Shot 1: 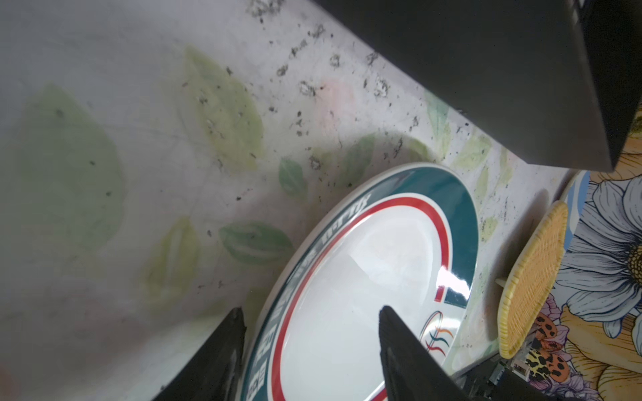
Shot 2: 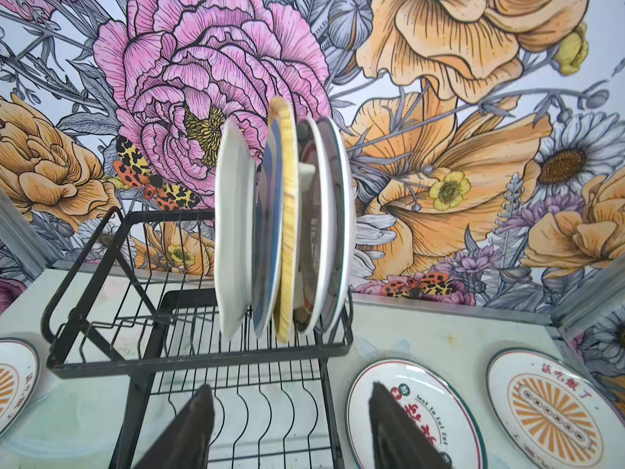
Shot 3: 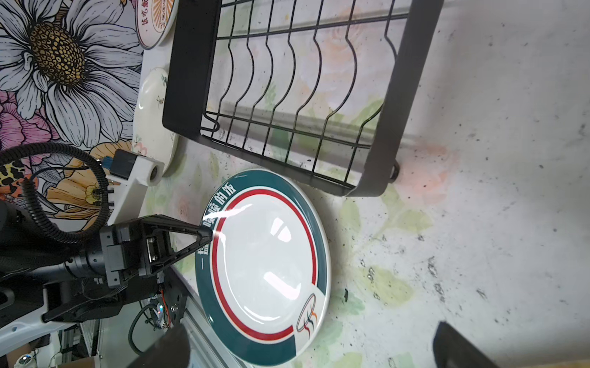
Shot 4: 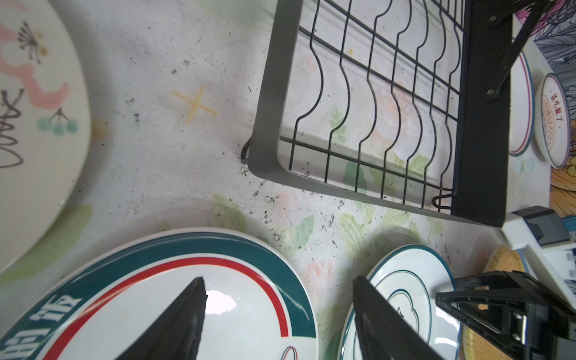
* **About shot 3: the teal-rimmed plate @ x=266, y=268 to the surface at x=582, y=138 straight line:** 28.0 cm.
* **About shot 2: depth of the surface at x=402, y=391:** 44.7 cm.
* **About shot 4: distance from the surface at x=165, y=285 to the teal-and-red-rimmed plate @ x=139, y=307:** 2.0 cm.
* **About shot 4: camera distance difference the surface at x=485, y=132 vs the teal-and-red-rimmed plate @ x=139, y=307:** 11.7 cm.
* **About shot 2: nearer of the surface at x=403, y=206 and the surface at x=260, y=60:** The surface at x=260, y=60.
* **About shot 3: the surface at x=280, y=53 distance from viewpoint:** 29.2 cm.
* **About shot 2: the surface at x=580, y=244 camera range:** 49.6 cm.
